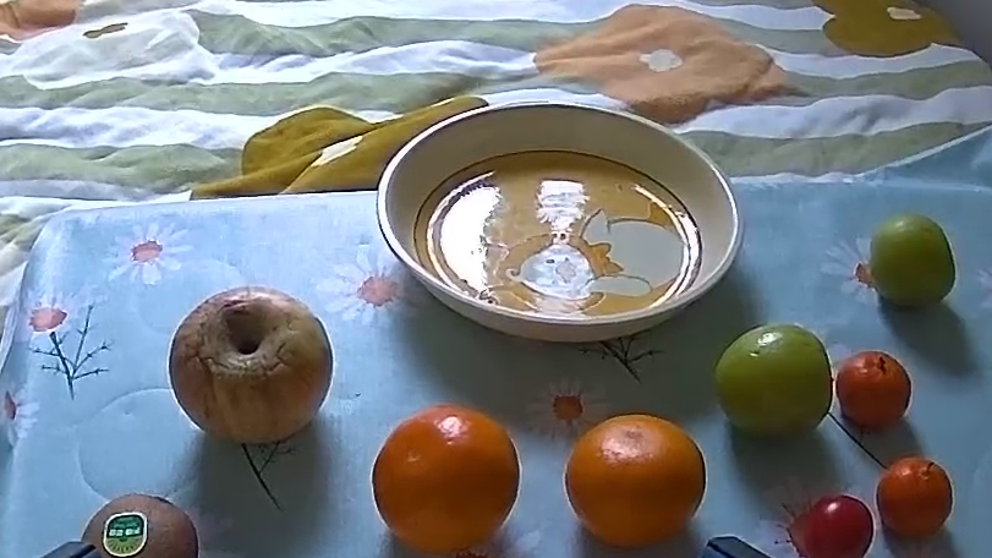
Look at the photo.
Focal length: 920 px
Does the left side of the frame lie nearer to the wrinkled apple than the right side does?
Yes.

Compared with the left side of the image, does the right side show less or more of the wrinkled apple?
Less.

Measuring sideways from the empty cream bowl at pixel x=710, y=218, which edge of the frame, right or left, could a ruler reach in the shortest distance?
Right.

